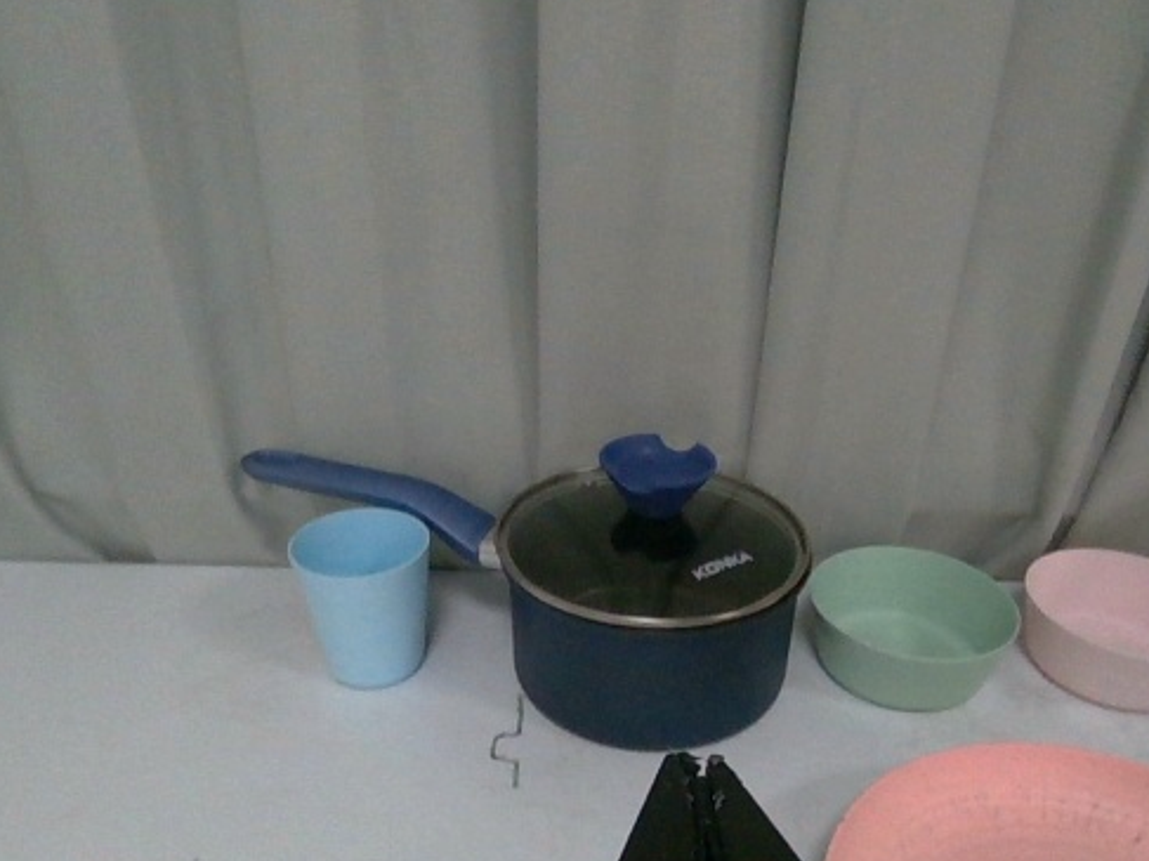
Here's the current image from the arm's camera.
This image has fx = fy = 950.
Operator: What's the green bowl's width? Answer in a sentence.
Robot: I'd put it at 4 inches.
